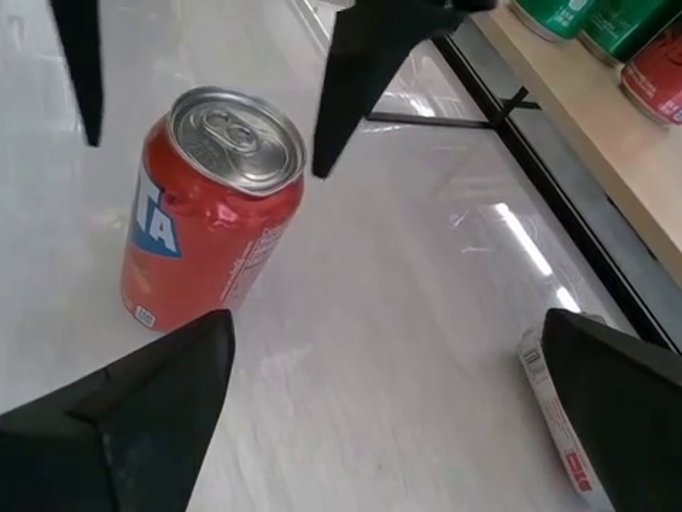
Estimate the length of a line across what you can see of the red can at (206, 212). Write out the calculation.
Physical size ≈ 6.0 cm
Opposite edges: (135, 200), (286, 227)
Size in pixels = √((286 - 135)² + (227 - 200)²) = 153 px
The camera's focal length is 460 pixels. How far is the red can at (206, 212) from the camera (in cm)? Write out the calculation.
Distance = focal length · physical size / size in pixels = 460 · 6.0 / 153 = 18.0 cm
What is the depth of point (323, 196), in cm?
35.8
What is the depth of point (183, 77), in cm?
36.1
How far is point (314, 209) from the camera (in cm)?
34.6
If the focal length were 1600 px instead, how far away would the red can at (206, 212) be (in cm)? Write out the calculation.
Distance = focal length · physical size / size in pixels = 1600 · 6.0 / 153 = 62.7 cm
